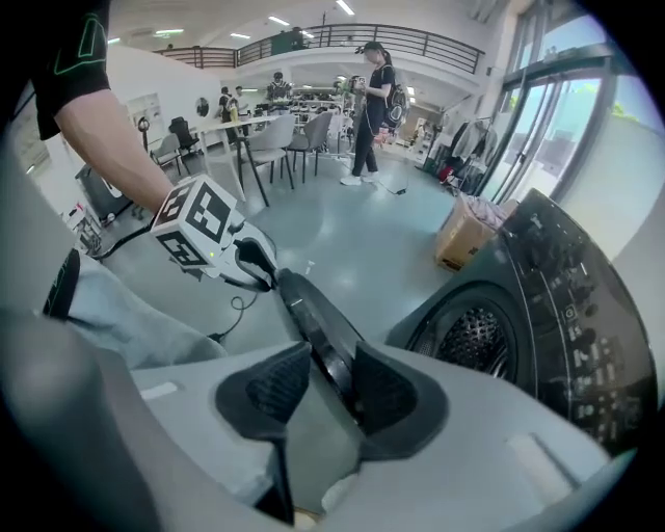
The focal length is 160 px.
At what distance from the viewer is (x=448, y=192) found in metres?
2.256

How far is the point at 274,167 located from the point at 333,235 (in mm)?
1533

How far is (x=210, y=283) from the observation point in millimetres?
857

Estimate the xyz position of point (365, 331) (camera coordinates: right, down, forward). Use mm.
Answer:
(175, 367, 798)

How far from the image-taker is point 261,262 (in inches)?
10.99

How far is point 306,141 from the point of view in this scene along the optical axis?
4.875 ft

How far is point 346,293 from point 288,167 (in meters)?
1.379

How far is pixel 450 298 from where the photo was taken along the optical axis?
41.1 centimetres

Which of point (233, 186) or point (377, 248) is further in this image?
point (233, 186)

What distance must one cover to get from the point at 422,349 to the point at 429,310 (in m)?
0.141

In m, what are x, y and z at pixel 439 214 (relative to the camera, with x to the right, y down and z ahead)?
(1.313, -0.606, 1.684)

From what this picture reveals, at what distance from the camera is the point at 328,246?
3.752ft

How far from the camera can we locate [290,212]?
1343 mm

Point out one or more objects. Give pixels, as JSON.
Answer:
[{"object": "machine", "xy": [520, 311]}, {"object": "door", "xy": [311, 322]}]

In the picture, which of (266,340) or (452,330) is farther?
(266,340)

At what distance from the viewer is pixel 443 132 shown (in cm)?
234.3

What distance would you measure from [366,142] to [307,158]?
43.20 inches
